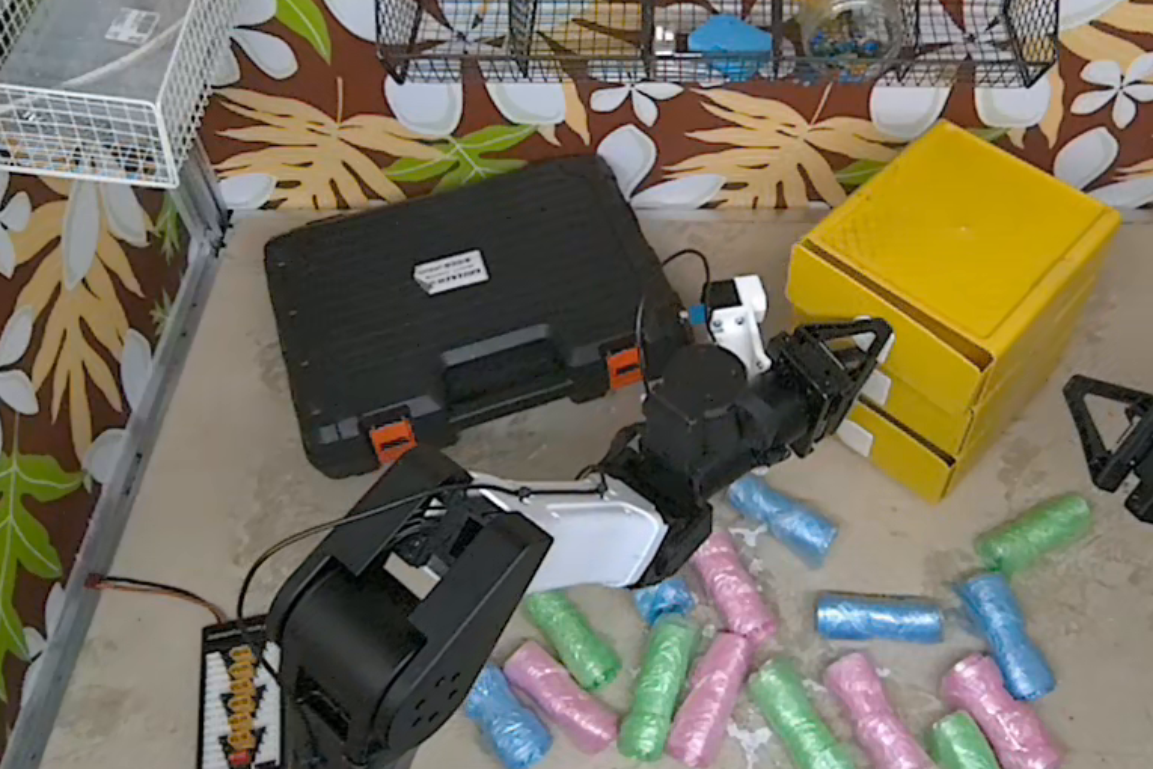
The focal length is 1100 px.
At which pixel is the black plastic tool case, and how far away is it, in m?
(410, 324), 1.057 m
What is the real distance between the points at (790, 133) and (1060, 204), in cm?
33.5
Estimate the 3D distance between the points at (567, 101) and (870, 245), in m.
0.402
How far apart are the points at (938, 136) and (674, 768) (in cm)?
58.1
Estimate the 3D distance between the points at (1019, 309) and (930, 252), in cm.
8.7
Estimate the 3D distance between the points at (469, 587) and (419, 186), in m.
0.786
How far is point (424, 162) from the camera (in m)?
1.218
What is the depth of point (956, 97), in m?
1.155
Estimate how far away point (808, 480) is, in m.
1.016
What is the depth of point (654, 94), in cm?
115.2
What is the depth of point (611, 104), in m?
1.163
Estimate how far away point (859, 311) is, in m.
0.872
